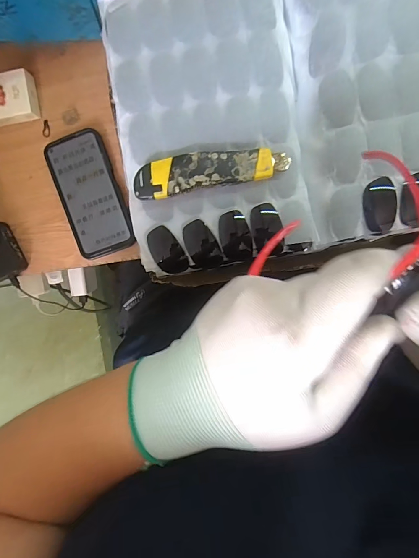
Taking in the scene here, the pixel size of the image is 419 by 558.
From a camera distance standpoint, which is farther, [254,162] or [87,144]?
[87,144]

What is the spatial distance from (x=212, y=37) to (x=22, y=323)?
69.1 cm

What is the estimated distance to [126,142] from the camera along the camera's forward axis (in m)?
0.35

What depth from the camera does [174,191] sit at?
0.33m

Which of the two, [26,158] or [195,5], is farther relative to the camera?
[26,158]

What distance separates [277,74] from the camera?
33.8 centimetres

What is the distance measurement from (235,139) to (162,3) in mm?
157

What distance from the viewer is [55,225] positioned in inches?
18.12

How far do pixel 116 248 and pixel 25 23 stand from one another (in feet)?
0.91

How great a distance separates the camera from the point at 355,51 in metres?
0.32

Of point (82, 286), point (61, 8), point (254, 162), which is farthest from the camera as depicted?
point (82, 286)

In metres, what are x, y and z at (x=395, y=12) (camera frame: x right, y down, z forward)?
(0.183, -0.262, 0.319)

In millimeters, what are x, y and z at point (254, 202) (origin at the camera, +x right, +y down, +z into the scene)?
(48, -82, 348)

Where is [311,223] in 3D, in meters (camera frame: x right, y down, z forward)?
(0.112, -0.060, 0.353)

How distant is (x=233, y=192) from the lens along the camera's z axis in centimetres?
34.5

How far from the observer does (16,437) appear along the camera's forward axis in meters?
0.23

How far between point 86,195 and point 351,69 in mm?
346

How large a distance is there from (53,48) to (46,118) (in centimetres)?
9.5

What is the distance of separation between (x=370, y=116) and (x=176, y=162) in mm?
205

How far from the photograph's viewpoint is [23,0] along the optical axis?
13.67 inches

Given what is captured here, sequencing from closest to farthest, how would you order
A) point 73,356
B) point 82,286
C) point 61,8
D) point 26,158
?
point 61,8
point 26,158
point 82,286
point 73,356

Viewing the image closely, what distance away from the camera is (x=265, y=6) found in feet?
1.07

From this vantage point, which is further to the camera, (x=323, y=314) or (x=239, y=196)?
(x=239, y=196)
